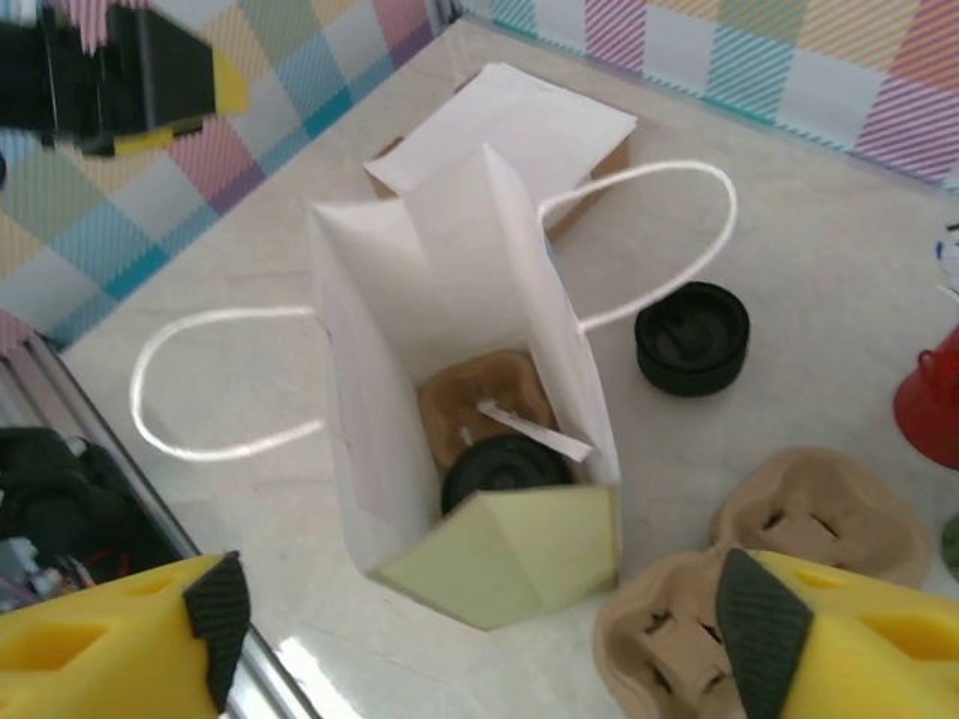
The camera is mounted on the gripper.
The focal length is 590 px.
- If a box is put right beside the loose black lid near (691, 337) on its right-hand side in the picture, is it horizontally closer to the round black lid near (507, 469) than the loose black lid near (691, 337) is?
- No
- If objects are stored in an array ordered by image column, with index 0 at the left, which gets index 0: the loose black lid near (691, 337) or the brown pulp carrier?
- The brown pulp carrier
